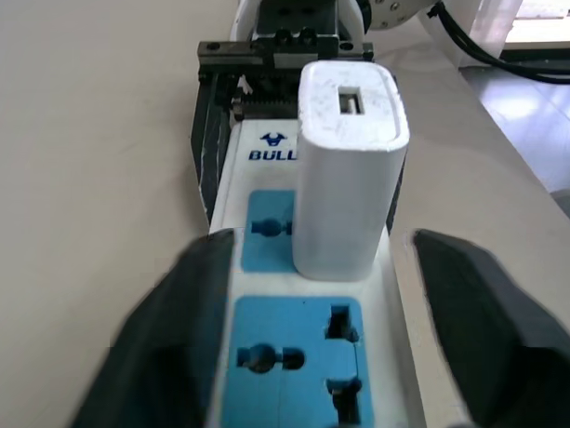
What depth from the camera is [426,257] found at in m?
0.102

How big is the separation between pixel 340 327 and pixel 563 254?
4.53 inches

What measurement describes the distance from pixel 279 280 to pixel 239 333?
0.063 ft

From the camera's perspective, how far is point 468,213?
16.7 cm

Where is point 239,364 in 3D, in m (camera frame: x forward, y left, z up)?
(0.088, 0.011, -0.036)

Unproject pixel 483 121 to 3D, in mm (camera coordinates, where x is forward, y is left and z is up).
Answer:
(216, -118, 55)

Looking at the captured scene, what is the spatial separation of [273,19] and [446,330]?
13.4cm

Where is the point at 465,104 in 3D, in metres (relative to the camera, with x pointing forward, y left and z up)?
(0.229, -0.114, 0.069)

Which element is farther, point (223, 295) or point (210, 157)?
point (210, 157)

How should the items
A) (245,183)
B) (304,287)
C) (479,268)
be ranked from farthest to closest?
(245,183) > (304,287) > (479,268)

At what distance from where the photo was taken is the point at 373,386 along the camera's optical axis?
0.279 ft

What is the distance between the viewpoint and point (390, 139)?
0.073 metres

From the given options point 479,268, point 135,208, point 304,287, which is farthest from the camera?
point 135,208

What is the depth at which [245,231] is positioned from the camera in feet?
0.372

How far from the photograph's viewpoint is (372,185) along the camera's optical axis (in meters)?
0.077

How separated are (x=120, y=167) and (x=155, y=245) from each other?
0.058 meters

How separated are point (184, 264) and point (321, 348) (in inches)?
1.51

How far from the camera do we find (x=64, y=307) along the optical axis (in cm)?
13.6

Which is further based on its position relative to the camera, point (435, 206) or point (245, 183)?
point (435, 206)

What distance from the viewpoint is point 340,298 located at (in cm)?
9.6

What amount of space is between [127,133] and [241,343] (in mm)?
164

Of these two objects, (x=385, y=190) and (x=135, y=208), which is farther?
(x=135, y=208)

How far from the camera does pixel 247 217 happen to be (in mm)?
116
